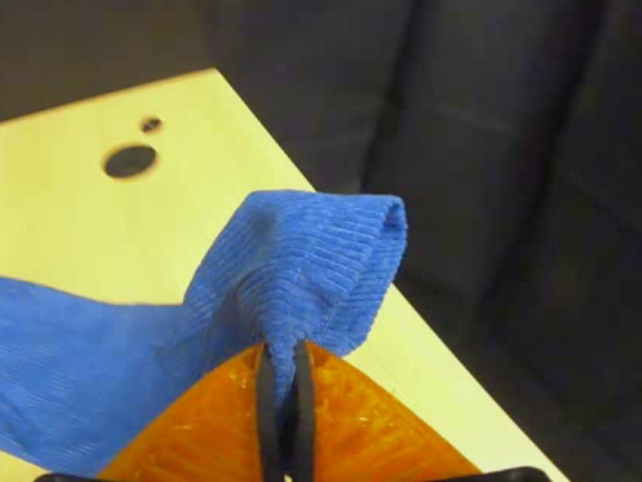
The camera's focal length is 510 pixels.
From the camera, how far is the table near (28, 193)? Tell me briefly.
41.0 cm or so.
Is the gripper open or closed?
The gripper is closed on the blue fabric.
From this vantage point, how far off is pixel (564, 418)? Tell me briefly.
Around 80.6 cm.
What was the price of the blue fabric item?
The photo cannot tell.
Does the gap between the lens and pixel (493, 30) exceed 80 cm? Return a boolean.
False
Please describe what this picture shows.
A gripper with orange fingers holds a ribbed blue fabric item above a pale yellow surface with two dark holes, against a dark background.
